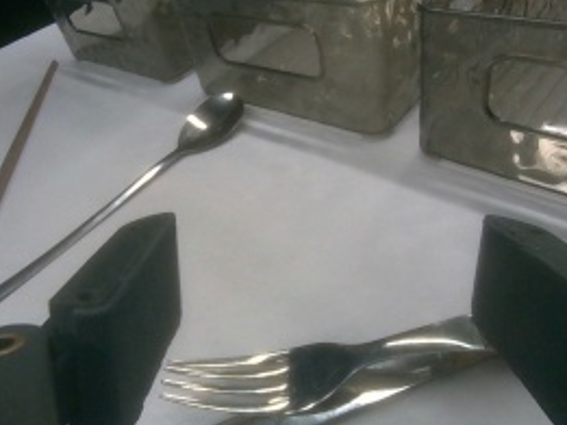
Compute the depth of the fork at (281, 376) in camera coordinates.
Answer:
0.167 meters
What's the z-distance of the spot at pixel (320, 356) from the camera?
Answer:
0.164 meters
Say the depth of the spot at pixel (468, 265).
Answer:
0.191 meters
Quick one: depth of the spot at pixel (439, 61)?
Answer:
0.204 meters
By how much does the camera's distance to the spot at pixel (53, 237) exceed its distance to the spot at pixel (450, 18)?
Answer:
0.064 meters
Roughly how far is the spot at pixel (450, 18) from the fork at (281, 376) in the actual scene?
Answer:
0.154 meters
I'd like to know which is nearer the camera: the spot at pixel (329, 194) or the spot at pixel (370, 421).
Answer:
the spot at pixel (370, 421)
